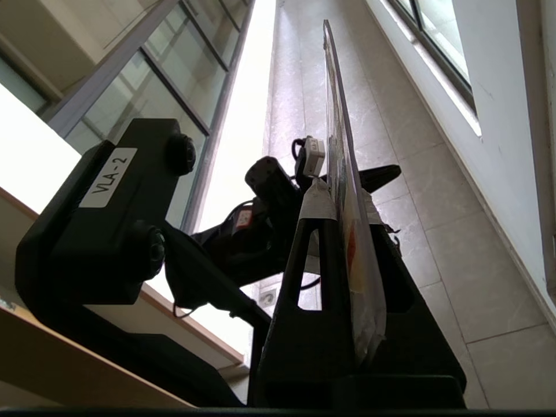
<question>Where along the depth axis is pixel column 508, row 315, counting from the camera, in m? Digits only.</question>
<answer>1.355</answer>
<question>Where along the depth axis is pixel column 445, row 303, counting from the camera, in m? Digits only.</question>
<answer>1.548</answer>
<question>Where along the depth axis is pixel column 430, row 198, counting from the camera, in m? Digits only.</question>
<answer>1.974</answer>
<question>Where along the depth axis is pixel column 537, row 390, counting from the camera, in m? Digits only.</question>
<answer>1.158</answer>
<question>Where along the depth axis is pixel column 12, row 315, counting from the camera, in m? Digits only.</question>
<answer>1.080</answer>
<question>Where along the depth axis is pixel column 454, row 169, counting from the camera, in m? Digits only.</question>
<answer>1.988</answer>
